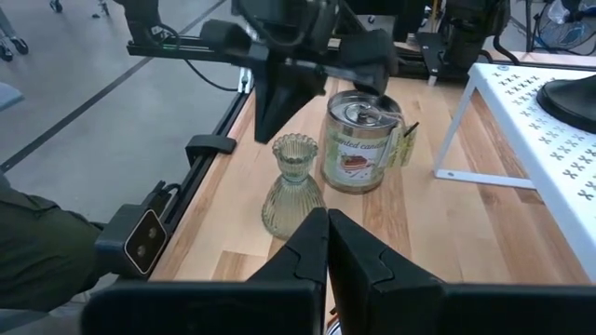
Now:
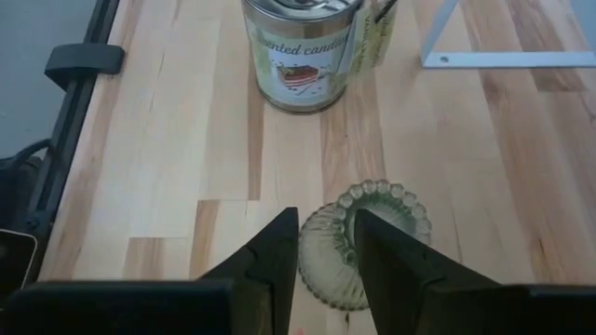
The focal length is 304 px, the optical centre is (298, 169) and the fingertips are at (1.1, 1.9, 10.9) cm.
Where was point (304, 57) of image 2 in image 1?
[360, 150]
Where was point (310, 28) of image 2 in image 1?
[367, 133]
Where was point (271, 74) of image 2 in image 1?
[336, 161]
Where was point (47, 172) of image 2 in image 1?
[175, 203]
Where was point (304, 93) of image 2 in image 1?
[355, 176]
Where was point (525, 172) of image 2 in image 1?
[516, 252]
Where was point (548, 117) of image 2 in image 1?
[530, 219]
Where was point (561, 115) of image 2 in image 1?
[540, 219]
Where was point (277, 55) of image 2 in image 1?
[343, 147]
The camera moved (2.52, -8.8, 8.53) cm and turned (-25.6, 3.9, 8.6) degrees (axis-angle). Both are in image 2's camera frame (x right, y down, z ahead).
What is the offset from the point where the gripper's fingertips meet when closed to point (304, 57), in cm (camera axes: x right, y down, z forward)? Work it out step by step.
Match in image 1: (360, 150)
Lens distortion: small
Corrected for the turn = (360, 150) rotated by (25.6, -3.9, -8.6) degrees = (331, -8)
Shift in y = -8 - 57 = -65 px
Pixels from centre = -8 - 169 = -177 px
Depth = (focal length * move down - pixels from centre * move ahead) / shift = (304 * (-8.8) - (-177) * 8.53) / (-65) = (-2675.2 - (-1509.81)) / (-65) = -1165.39 / (-65) = 17.9 cm
Right of the camera = (x - centre x) * depth / focal length = (304 - 298) * 17.9 / 304 = 0.4 cm
Down from the camera = (y - centre y) * depth / focal length = (57 - 169) * 17.9 / 304 = -6.6 cm
From the fingertips = (right, down, depth) - fingertips = (0.4, -6.6, 17.9) - (1.1, 1.9, 10.9) = (-0.7, -8.5, 7.0) cm
Would the fingertips close on that exact spot? no
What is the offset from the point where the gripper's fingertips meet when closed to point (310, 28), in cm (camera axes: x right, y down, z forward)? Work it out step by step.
Match in image 1: (367, 133)
Lens distortion: small
Corrected for the turn = (367, 133) rotated by (25.6, -3.9, -8.6) degrees = (337, -32)
Shift in y = -32 - 28 = -60 px
Pixels from centre = -32 - 169 = -201 px
Depth = (focal length * move down - pixels from centre * move ahead) / shift = (304 * (-8.8) - (-201) * 8.53) / (-60) = (-2675.2 - (-1714.53)) / (-60) = -960.67 / (-60) = 16.0 cm
Right of the camera = (x - centre x) * depth / focal length = (310 - 298) * 16.0 / 304 = 0.6 cm
Down from the camera = (y - centre y) * depth / focal length = (28 - 169) * 16.0 / 304 = -7.4 cm
From the fingertips = (right, down, depth) - fingertips = (0.6, -7.4, 16.0) - (1.1, 1.9, 10.9) = (-0.5, -9.3, 5.1) cm
Would the fingertips close on that exact spot? no
